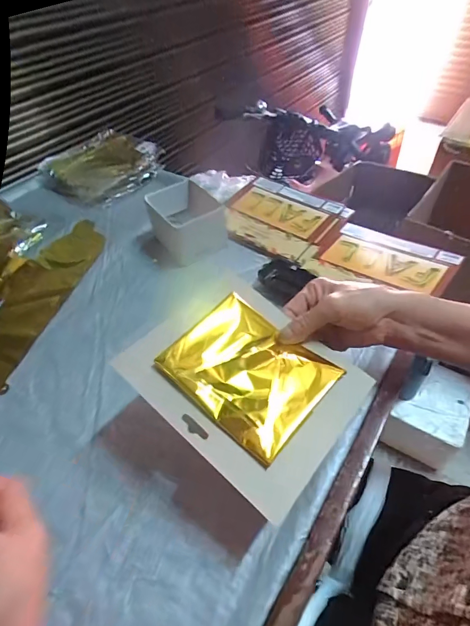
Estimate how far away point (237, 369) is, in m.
0.324
